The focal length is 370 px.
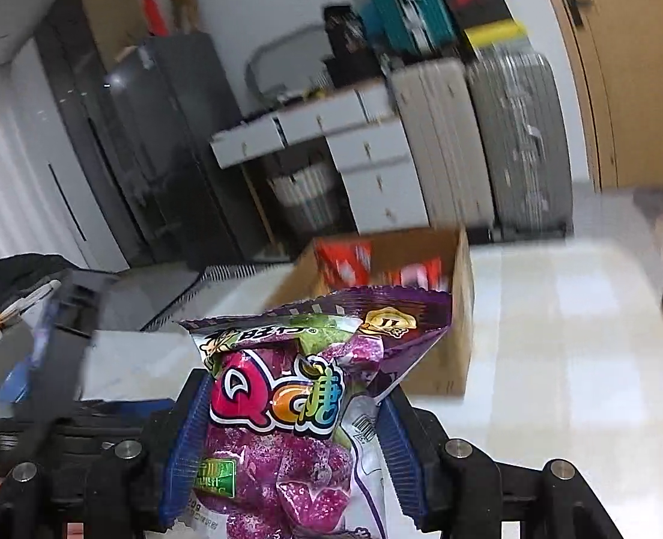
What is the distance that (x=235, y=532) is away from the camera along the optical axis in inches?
3.50

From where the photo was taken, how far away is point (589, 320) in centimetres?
34.7

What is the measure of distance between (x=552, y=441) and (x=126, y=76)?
2908mm

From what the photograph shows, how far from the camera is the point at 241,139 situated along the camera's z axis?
81.27 inches

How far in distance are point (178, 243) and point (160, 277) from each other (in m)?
0.419

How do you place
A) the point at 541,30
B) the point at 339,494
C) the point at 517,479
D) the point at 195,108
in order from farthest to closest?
the point at 195,108 > the point at 541,30 > the point at 339,494 > the point at 517,479

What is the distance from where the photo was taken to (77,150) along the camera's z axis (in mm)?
2744

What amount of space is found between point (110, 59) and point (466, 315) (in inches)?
119.29

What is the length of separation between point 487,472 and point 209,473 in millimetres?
81

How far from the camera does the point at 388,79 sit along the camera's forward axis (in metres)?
1.634

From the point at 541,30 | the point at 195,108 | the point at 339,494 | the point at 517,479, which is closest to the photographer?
the point at 517,479

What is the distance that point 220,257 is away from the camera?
2636 millimetres

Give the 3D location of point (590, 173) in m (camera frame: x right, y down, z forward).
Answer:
(1.704, -0.637, 1.921)

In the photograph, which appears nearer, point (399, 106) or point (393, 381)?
point (393, 381)

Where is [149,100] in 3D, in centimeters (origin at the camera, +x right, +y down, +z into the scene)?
(-121.5, -119.0, 214.3)

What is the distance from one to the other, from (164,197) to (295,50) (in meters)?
1.452

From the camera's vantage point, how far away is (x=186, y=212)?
2.540m

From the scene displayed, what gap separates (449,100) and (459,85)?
9.1cm

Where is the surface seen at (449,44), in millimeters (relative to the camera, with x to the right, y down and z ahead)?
(605, -1097, 1511)

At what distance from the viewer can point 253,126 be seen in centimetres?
199.1

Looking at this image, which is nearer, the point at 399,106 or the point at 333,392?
the point at 333,392

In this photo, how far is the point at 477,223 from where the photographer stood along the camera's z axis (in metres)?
1.808
